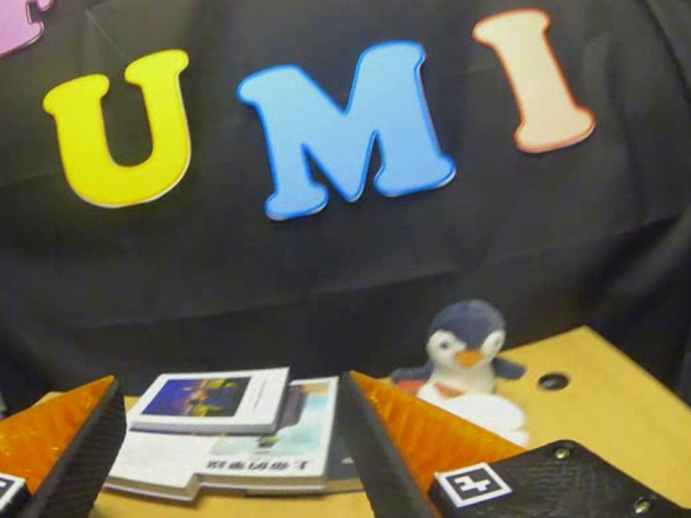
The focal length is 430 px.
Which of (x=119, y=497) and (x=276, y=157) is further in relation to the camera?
(x=276, y=157)

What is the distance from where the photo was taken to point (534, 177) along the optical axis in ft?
2.430

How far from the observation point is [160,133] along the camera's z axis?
733 mm

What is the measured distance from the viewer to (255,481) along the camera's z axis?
457 mm

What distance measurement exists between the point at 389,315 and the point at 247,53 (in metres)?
0.622

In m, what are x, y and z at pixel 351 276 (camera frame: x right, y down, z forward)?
(0.012, 0.036, 0.792)

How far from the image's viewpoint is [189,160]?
2.443 feet

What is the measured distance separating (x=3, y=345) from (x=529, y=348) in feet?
3.982

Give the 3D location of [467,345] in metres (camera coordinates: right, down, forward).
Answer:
(0.157, 0.126, 0.523)

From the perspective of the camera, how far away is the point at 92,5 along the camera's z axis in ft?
2.225

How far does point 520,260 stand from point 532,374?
240mm

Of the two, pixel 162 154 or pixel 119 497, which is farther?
pixel 162 154

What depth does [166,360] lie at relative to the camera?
0.831m

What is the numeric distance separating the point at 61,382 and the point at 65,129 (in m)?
0.695

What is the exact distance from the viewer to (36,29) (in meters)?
0.688

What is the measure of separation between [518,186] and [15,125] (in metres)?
1.085

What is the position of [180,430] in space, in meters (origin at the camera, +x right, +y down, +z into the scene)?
(-0.220, 0.293, 0.551)

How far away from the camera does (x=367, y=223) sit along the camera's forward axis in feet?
2.526

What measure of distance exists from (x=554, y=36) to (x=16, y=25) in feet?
4.085

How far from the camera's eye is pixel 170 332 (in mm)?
819

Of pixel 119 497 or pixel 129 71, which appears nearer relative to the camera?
pixel 119 497
